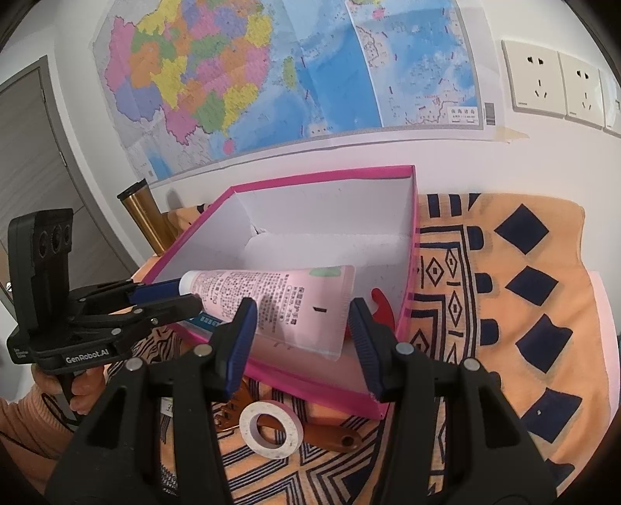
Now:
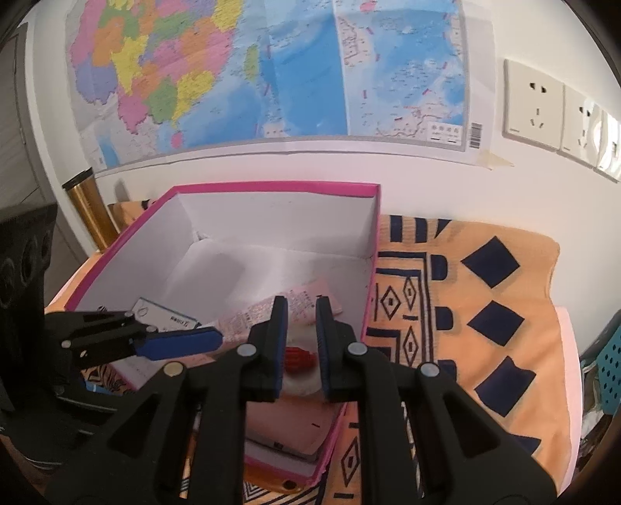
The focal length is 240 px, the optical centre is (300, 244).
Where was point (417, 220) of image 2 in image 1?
[451, 196]
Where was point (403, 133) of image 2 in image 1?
[428, 120]
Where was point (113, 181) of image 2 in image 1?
[165, 192]
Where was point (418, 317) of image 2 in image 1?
[460, 283]
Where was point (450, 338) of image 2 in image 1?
[490, 300]
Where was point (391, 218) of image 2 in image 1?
[428, 196]
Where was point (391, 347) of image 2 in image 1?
[438, 309]
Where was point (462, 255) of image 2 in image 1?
[494, 225]
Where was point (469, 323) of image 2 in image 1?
[506, 286]
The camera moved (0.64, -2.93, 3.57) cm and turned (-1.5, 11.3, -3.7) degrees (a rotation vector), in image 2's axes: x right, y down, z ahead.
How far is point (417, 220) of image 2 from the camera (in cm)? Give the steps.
Match in image 1: (451, 196)
Lens distortion: too large to triangulate
Depth by eye ≈ 25.2 cm
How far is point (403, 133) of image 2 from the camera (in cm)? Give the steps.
Match in image 1: (428, 120)
Lens distortion: too large to triangulate
Depth by eye ≈ 21.6 cm
